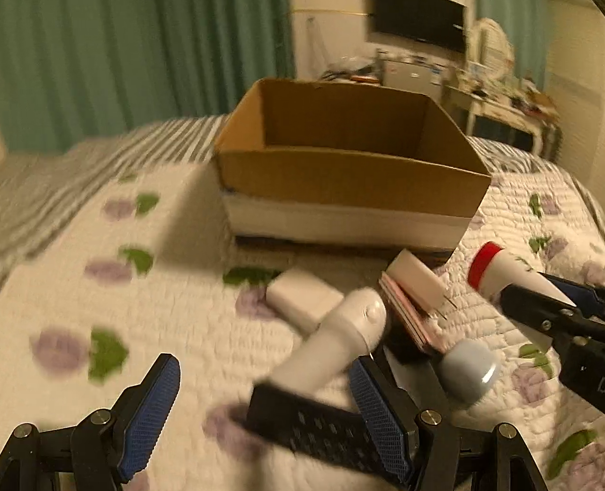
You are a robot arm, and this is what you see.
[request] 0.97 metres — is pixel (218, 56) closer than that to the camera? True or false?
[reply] false
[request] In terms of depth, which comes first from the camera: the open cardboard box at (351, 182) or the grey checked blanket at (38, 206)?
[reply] the open cardboard box
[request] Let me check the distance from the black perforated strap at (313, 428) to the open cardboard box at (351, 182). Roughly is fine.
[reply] approximately 0.16 metres
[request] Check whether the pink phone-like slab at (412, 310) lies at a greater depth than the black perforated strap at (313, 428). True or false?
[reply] true
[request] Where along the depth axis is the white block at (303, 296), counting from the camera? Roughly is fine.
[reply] approximately 0.23 metres
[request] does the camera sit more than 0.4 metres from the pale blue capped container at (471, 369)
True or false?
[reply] false
